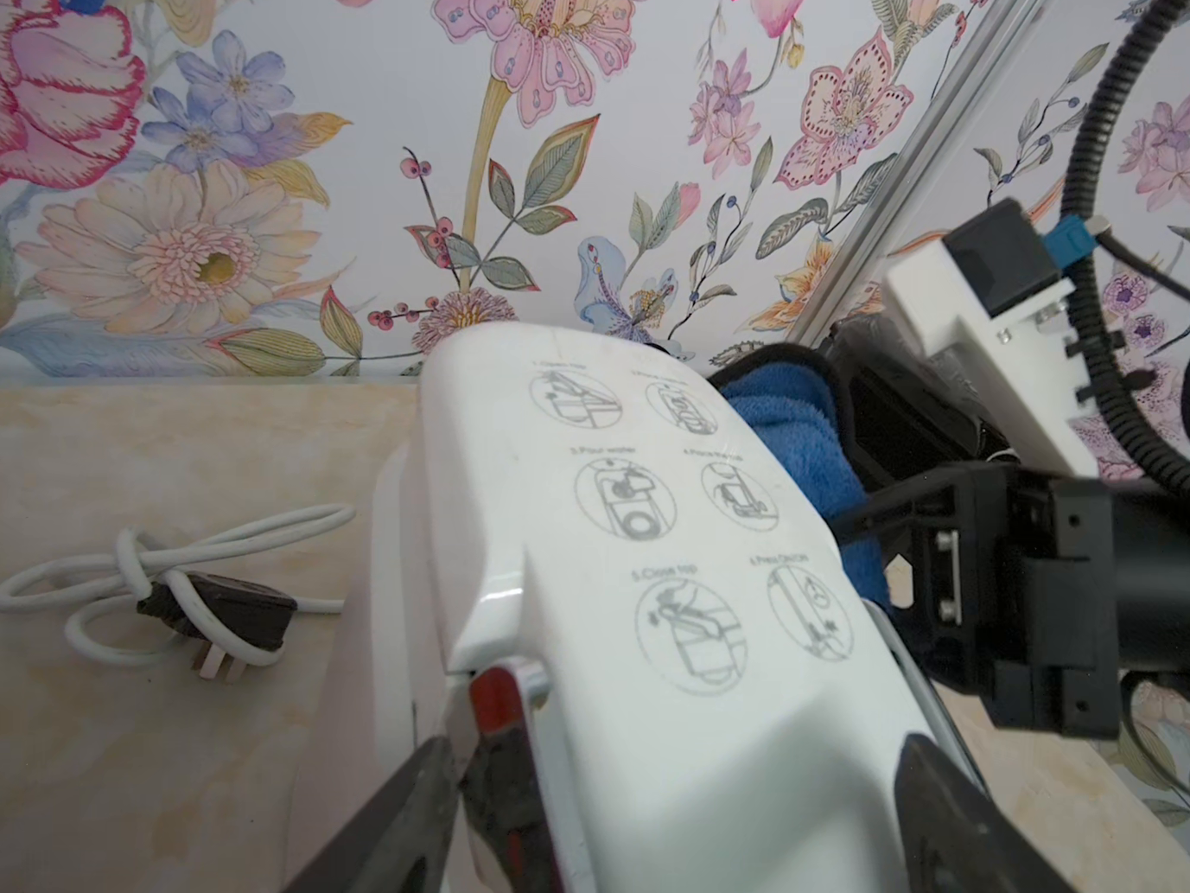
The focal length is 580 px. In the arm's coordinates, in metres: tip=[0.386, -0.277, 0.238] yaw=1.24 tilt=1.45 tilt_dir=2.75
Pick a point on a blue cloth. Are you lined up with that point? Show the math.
Blue cloth: at (783, 396)
Spot straight below the gripper: (681, 771)
Offset right in the image ~ 0.049 m
Offset up in the image ~ 0.151 m
Image right, in the arm's axes = (cos(yaw), sin(yaw)) = (cos(1.24), sin(1.24)) = (0.325, 0.946)
Image up, in the arm's axes = (-sin(yaw), cos(yaw)) = (-0.946, 0.325)
Move = offset right * image right + offset up * image up = 0.049 * (0.325, 0.946) + 0.151 * (-0.946, 0.325) = (-0.127, 0.095) m
Goal = tip + move = (0.386, -0.277) + (-0.127, 0.095) = (0.259, -0.182) m
Distance to move = sqrt((-0.127)**2 + 0.095**2) = 0.159 m
Lined up (within 0.02 m)? 0.159 >= 0.02, so no
